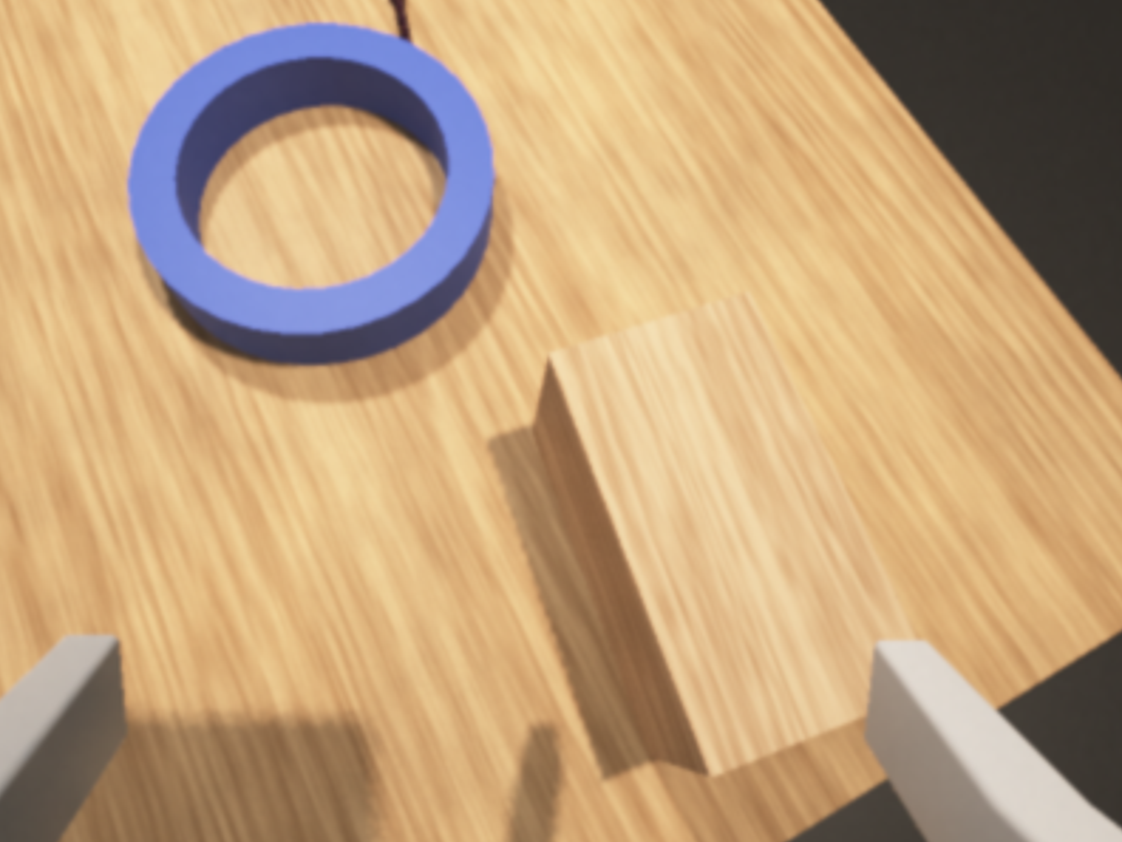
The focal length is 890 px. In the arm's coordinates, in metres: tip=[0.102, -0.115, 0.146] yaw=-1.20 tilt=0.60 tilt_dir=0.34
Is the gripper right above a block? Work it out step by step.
Block: pixel (712, 537)
Going straight down, the gripper lands at: (484, 696)
Error right in the picture: about 0.044 m
Error up in the picture: about 0.029 m
Picture right, in the arm's axes = (cos(yaw), sin(yaw)) = (cos(-1.20), sin(-1.20)) = (0.362, -0.932)
Picture up, in the arm's axes = (-sin(yaw), cos(yaw)) = (0.932, 0.362)
Move = error right * picture right + error up * picture up = 0.044 * (0.362, -0.932) + 0.029 * (0.932, 0.362) = (0.043, -0.031) m
Goal = tip + move = (0.102, -0.115) + (0.043, -0.031) = (0.145, -0.146) m
Distance to move = sqrt(0.043^2 + (-0.031)^2) = 0.053 m
Lined up (within 0.02 m)? 0.053 >= 0.02, so no
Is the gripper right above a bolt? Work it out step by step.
Bolt: pixel (400, 9)
Going straight down, the gripper lands at: (484, 696)
Error right in the picture: about -0.032 m
Error up in the picture: about 0.211 m
Picture right, in the arm's axes = (cos(yaw), sin(yaw)) = (cos(-1.20), sin(-1.20)) = (0.362, -0.932)
Picture up, in the arm's axes = (-sin(yaw), cos(yaw)) = (0.932, 0.362)
Move = error right * picture right + error up * picture up = -0.032 * (0.362, -0.932) + 0.211 * (0.932, 0.362) = (0.185, 0.106) m
Goal = tip + move = (0.102, -0.115) + (0.185, 0.106) = (0.287, -0.009) m
Distance to move = sqrt(0.185^2 + 0.106^2) = 0.213 m
Lined up (within 0.02 m)? 0.213 >= 0.02, so no
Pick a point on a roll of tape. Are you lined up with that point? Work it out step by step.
Roll of tape: pixel (267, 94)
Going straight down, the gripper lands at: (484, 696)
Error right in the picture: about -0.069 m
Error up in the picture: about 0.170 m
Picture right, in the arm's axes = (cos(yaw), sin(yaw)) = (cos(-1.20), sin(-1.20)) = (0.362, -0.932)
Picture up, in the arm's axes = (-sin(yaw), cos(yaw)) = (0.932, 0.362)
Move = error right * picture right + error up * picture up = -0.069 * (0.362, -0.932) + 0.170 * (0.932, 0.362) = (0.133, 0.126) m
Goal = tip + move = (0.102, -0.115) + (0.133, 0.126) = (0.235, 0.011) m
Distance to move = sqrt(0.133^2 + 0.126^2) = 0.183 m
Lined up (within 0.02 m)? 0.183 >= 0.02, so no
